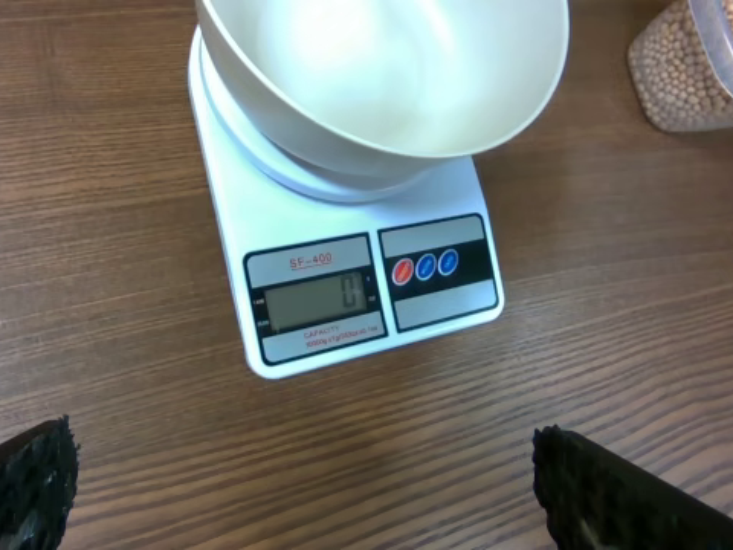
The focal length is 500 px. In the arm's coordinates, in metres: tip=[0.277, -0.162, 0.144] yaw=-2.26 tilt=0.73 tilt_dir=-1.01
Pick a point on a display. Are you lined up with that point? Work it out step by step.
Display: at (327, 298)
Spot straight below the gripper: (226, 415)
Error right in the image ≈ 0.045 m
Error up in the image ≈ 0.057 m
Image right, in the arm's axes = (cos(yaw), sin(yaw)) = (cos(-2.26), sin(-2.26)) = (-0.636, -0.772)
Image up, in the arm's axes = (-sin(yaw), cos(yaw)) = (0.772, -0.636)
Move = error right × image right + error up × image up = 0.045 × (-0.636, -0.772) + 0.057 × (0.772, -0.636) = (0.015, -0.071) m
Target = tip + move = (0.277, -0.162) + (0.015, -0.071) = (0.292, -0.233) m
Distance to move = √(0.015² + (-0.071)²) = 0.073 m
Lined up (within 0.02 m)? 0.073 ≥ 0.02, so no
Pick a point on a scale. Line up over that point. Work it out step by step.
Scale: at (365, 266)
Spot straight below the gripper: (226, 415)
Error right in the image ≈ 0.065 m
Error up in the image ≈ 0.075 m
Image right, in the arm's axes = (cos(yaw), sin(yaw)) = (cos(-2.26), sin(-2.26)) = (-0.636, -0.772)
Image up, in the arm's axes = (-sin(yaw), cos(yaw)) = (0.772, -0.636)
Move = error right × image right + error up × image up = 0.065 × (-0.636, -0.772) + 0.075 × (0.772, -0.636) = (0.017, -0.098) m
Target = tip + move = (0.277, -0.162) + (0.017, -0.098) = (0.294, -0.260) m
Distance to move = √(0.017² + (-0.098)²) = 0.099 m
Lined up to begin with (within 0.02 m)? 0.099 ≥ 0.02, so no
